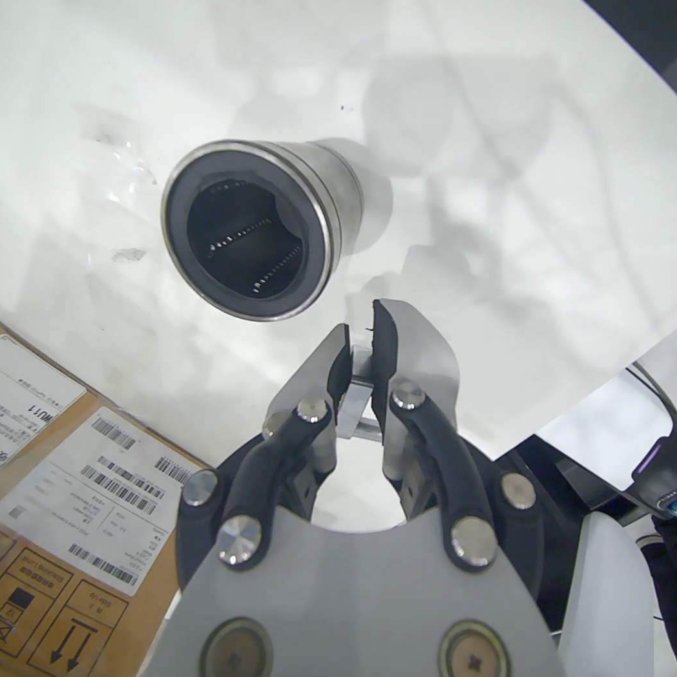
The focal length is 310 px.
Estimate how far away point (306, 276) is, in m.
0.089
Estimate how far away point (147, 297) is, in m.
0.186
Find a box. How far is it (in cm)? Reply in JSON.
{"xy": [74, 491], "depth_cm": 19.4}
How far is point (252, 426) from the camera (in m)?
0.233
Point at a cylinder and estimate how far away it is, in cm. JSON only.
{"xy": [258, 221], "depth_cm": 13.2}
